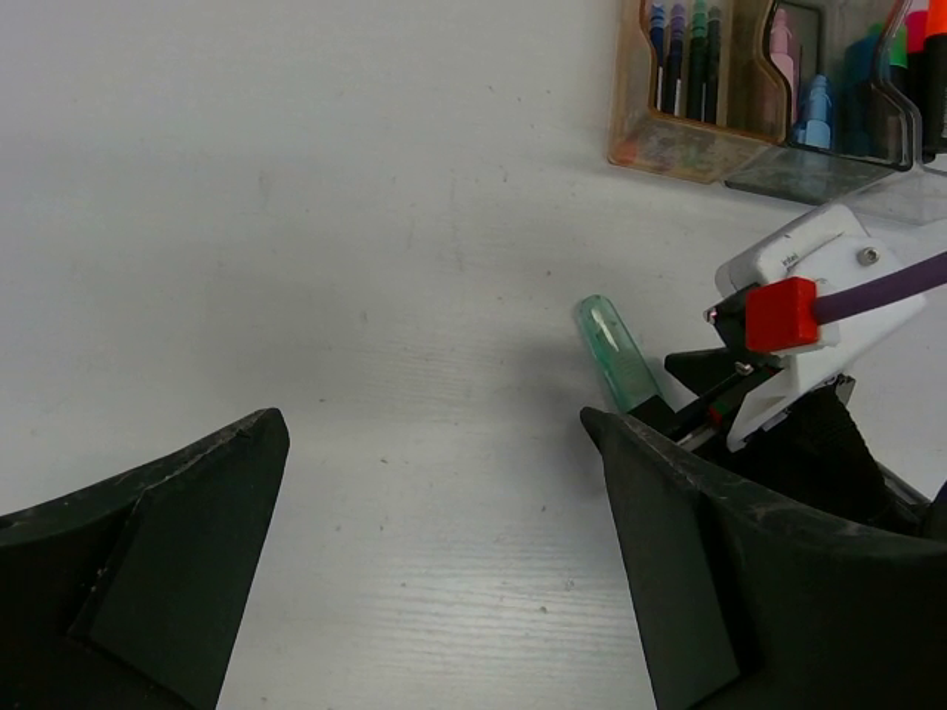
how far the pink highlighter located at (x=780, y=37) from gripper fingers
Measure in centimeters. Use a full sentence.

The pink highlighter located at (x=780, y=37) lies roughly 39.2 centimeters from the fingertips.

